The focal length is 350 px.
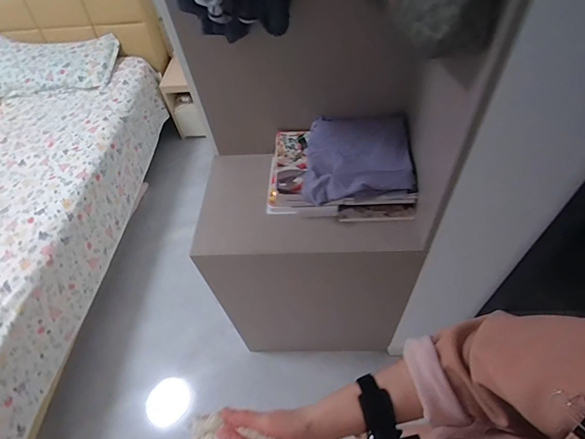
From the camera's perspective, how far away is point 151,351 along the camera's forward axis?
1.585 m

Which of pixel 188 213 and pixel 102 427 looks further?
pixel 188 213

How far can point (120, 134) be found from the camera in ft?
5.763

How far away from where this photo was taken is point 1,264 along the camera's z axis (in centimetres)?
127.2

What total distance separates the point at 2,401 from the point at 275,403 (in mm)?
967

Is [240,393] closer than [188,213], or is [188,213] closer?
[240,393]

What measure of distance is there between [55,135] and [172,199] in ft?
2.138

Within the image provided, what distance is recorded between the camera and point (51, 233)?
133.7 cm

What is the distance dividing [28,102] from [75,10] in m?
0.589

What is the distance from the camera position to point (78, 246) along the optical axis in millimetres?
1450

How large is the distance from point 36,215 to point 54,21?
4.371ft

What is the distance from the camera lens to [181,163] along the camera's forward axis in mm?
2301

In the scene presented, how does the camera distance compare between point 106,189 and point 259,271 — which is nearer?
point 259,271

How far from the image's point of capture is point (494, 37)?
41.8cm

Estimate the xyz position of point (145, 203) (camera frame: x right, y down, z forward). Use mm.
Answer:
(-863, -93, 2087)

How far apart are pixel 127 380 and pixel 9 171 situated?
3.484 ft

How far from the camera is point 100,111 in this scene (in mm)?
1808

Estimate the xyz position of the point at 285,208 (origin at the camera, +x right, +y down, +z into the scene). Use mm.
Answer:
(-17, -26, 879)

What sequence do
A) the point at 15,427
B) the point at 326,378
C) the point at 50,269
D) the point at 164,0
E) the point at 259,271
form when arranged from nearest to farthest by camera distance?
1. the point at 164,0
2. the point at 259,271
3. the point at 15,427
4. the point at 50,269
5. the point at 326,378

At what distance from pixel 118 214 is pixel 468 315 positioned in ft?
5.106

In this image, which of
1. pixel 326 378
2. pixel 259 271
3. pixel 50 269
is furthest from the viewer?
pixel 326 378

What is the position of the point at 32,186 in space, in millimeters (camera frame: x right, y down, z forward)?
(-1104, -140, 1515)

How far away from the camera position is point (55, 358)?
127.6 centimetres
